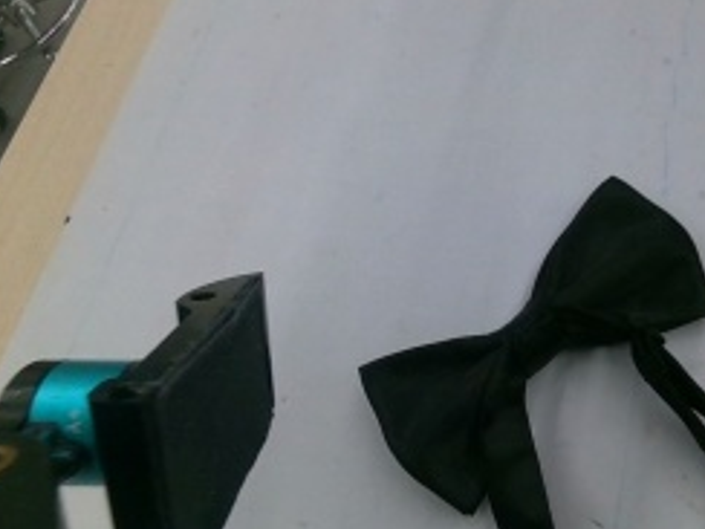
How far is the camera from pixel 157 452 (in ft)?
0.241

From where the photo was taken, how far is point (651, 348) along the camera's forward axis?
153 mm

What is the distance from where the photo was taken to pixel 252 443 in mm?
102

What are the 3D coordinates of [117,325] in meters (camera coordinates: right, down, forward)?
(-0.079, 0.021, 0.223)

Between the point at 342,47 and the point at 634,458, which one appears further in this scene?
the point at 342,47

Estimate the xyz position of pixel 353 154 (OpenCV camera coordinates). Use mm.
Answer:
(1, -38, 219)

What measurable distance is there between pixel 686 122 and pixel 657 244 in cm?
5.0

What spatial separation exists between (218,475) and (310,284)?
121mm

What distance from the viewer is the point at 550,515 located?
146 millimetres

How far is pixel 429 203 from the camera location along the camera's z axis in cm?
20.3

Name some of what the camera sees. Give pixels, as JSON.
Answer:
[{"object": "bow tie", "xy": [541, 357]}]

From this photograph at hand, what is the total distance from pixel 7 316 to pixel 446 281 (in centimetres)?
16.5

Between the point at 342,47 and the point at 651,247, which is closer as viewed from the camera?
the point at 651,247

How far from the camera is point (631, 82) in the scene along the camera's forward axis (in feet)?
0.644

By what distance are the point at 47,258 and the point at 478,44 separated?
176 millimetres

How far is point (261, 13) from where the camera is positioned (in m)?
0.257

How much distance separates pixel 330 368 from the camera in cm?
19.3

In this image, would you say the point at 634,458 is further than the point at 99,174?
No
